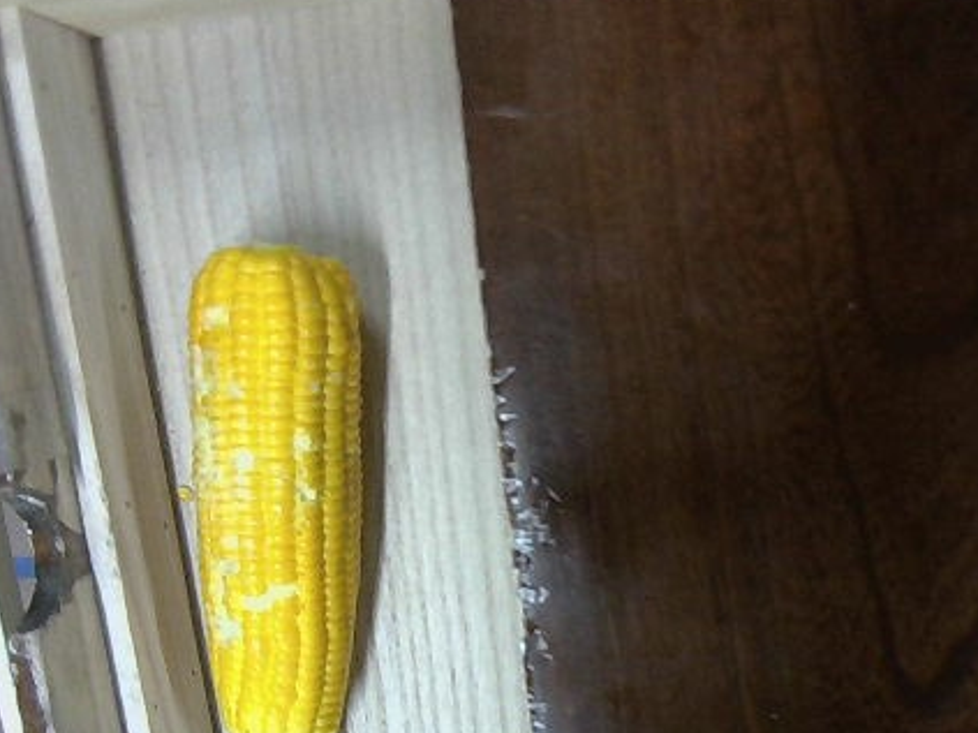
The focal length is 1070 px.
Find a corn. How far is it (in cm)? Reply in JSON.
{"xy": [276, 317], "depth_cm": 29.7}
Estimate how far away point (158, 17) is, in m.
0.32
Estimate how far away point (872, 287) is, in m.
0.25
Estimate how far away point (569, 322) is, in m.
0.26
